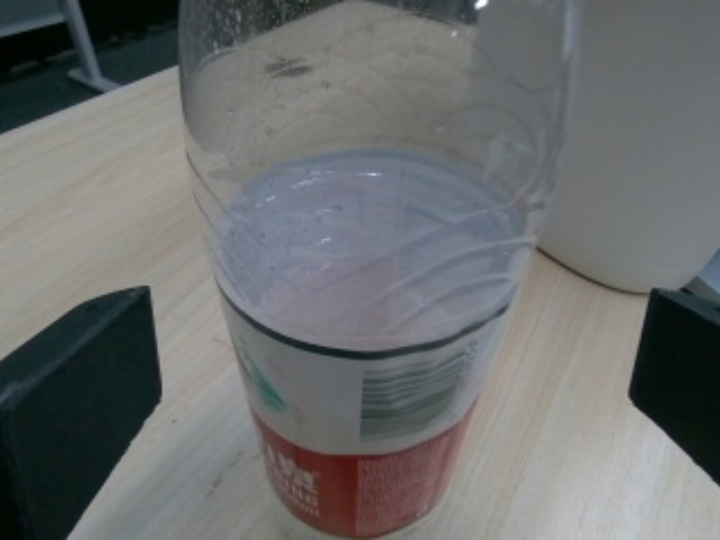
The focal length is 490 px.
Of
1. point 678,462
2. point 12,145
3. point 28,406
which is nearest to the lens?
point 28,406

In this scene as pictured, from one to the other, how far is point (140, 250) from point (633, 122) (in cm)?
26.1

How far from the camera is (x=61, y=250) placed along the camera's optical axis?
273 mm

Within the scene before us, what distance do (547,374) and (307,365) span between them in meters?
0.178

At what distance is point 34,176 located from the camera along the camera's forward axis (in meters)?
0.324

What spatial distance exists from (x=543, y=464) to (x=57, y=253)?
0.890ft

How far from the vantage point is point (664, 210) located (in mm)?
233

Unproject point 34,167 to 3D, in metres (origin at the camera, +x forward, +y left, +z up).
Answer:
(0.331, 0.225, 0.071)

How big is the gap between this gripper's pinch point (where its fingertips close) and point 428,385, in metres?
0.027

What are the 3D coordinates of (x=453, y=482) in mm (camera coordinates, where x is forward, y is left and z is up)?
(191, -36, -83)

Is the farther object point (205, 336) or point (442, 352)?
point (205, 336)

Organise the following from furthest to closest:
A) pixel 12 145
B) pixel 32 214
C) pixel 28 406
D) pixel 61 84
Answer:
pixel 61 84 > pixel 12 145 > pixel 32 214 > pixel 28 406

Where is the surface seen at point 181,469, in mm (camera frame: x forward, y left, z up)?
(189, 70, -78)

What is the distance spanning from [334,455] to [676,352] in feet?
0.223

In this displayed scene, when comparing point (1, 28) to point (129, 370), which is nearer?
point (129, 370)

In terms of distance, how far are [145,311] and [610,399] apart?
21.4 cm

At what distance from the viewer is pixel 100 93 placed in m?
1.850

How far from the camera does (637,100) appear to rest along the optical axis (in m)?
0.215

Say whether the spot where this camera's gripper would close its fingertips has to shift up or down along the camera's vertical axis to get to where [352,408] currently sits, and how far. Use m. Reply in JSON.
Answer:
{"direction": "down", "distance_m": 0.018}

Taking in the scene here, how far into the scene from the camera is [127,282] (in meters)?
0.259

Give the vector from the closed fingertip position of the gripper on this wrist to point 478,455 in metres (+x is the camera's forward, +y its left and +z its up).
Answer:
(0.086, -0.041, -0.068)

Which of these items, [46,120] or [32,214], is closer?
[32,214]

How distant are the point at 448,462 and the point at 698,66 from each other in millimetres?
184

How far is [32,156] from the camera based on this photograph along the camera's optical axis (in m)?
0.341

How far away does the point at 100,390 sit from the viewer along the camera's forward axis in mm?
67

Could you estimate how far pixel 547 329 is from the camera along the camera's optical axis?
0.251m

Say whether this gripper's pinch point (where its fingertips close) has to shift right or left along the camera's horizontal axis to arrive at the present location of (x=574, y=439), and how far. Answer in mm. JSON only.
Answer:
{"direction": "right", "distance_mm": 83}
